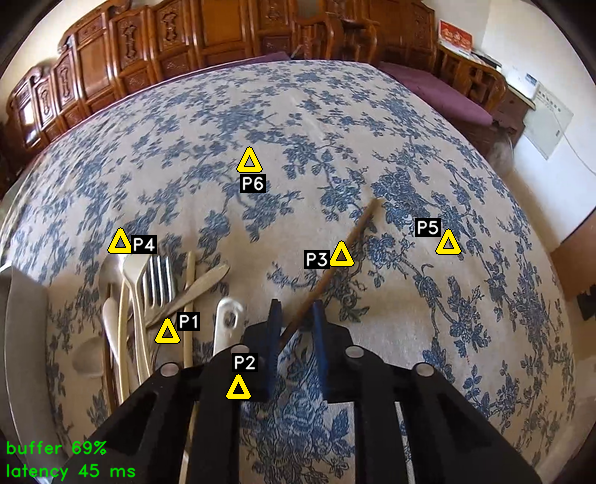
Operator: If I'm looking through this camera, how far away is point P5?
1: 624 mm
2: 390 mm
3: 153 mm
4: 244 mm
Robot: 3: 153 mm
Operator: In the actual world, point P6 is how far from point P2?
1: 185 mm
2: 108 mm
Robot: 1: 185 mm
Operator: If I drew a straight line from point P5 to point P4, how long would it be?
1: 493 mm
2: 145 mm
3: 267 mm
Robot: 3: 267 mm
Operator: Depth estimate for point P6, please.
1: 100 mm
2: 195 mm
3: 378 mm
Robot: 2: 195 mm
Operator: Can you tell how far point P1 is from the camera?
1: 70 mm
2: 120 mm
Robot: 2: 120 mm
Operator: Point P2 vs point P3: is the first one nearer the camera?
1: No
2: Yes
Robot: 2: Yes
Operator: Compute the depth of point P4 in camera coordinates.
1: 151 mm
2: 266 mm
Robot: 1: 151 mm
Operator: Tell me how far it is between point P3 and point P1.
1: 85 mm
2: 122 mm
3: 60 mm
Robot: 2: 122 mm
